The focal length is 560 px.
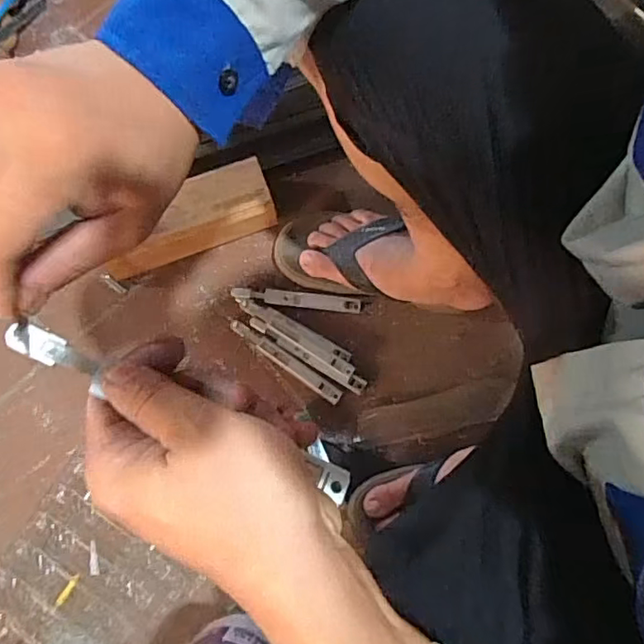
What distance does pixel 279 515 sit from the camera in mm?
220

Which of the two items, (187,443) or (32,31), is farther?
(32,31)

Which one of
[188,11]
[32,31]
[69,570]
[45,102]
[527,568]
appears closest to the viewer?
[45,102]

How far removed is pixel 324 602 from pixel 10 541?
665 mm

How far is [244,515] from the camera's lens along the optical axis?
215 millimetres

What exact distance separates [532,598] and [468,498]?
8.2 centimetres

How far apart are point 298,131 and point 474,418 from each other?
47.1cm

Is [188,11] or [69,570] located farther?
[69,570]

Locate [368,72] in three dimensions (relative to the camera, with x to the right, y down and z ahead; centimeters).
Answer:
(3.1, -17.0, 37.4)

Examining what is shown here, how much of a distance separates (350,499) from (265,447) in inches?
20.18

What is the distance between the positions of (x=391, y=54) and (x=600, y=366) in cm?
23.4

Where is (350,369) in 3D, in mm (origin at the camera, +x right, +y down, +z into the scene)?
(37, 62, 752)

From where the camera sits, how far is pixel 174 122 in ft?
0.819

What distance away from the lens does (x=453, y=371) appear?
2.538 ft

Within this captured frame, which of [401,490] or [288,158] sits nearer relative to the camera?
[401,490]

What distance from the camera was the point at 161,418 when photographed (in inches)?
9.04

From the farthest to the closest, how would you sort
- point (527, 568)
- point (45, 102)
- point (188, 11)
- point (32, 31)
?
point (32, 31), point (527, 568), point (188, 11), point (45, 102)

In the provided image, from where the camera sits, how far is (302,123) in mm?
793

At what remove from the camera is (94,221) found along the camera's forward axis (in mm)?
249

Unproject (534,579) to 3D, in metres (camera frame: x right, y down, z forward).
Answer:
(0.130, 0.158, 0.356)

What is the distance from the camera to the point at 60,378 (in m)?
0.744

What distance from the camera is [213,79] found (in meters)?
0.262

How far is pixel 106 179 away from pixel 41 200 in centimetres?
2.7
